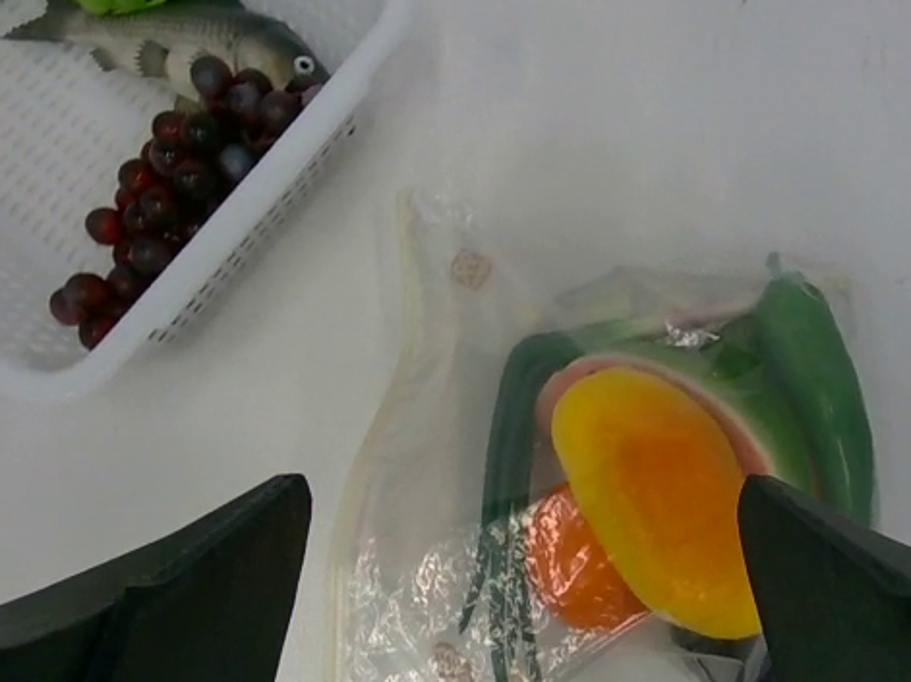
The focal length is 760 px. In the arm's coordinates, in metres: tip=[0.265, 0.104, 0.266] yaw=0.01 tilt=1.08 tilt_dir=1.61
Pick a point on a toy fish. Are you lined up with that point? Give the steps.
Toy fish: at (155, 45)
Where the gripper would land if lowered vertically: (556, 536)
Gap right in the image: about -0.212 m
Gap up in the image: about 0.262 m
Image right, in the arm's axes = (cos(yaw), sin(yaw)) = (cos(0.01), sin(0.01)) = (1.000, 0.010)
Image up, in the arm's axes = (-sin(yaw), cos(yaw)) = (-0.010, 1.000)
Move = gap right * image right + gap up * image up = -0.212 * (1.000, 0.010) + 0.262 * (-0.010, 1.000) = (-0.215, 0.260) m
New position = tip + move = (0.265, 0.104) + (-0.215, 0.260) = (0.050, 0.364) m
Length of the move = sqrt((-0.215)^2 + 0.260^2) = 0.337 m
Lined up (within 0.02 m)? 0.337 >= 0.02, so no
